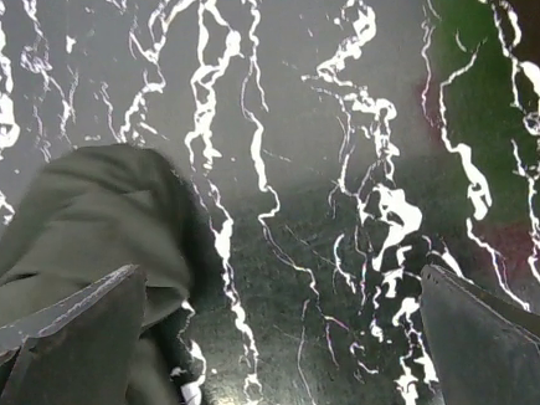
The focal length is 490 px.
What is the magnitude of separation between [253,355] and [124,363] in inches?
8.05

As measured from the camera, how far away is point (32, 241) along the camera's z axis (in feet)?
1.09

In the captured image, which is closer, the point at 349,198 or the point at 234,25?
the point at 349,198

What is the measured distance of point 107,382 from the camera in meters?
0.12

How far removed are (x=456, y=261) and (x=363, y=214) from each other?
0.222 ft

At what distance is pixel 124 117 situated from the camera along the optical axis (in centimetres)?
40.8

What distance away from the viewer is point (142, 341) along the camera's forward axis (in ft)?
1.07

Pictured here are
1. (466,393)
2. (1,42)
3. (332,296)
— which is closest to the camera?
(466,393)

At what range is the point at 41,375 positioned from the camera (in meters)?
0.09

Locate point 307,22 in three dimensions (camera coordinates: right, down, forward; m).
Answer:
(0.029, -0.141, 0.384)

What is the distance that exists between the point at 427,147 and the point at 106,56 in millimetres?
285

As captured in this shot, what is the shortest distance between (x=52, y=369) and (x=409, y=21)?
13.64 inches

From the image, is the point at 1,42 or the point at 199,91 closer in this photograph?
the point at 199,91

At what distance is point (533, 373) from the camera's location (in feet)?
0.26

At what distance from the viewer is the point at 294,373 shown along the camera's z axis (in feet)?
1.04

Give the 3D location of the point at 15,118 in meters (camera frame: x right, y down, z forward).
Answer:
(-0.228, -0.075, 0.441)

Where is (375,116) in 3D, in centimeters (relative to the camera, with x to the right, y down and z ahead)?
(7.6, -6.2, 34.8)

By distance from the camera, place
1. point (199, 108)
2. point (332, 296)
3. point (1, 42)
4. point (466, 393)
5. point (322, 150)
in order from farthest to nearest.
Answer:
1. point (1, 42)
2. point (199, 108)
3. point (322, 150)
4. point (332, 296)
5. point (466, 393)

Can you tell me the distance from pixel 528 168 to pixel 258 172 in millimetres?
183

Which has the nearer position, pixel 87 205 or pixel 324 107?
pixel 87 205

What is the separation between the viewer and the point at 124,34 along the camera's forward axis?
43.2cm

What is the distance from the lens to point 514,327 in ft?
0.30

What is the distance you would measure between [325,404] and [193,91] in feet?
0.84
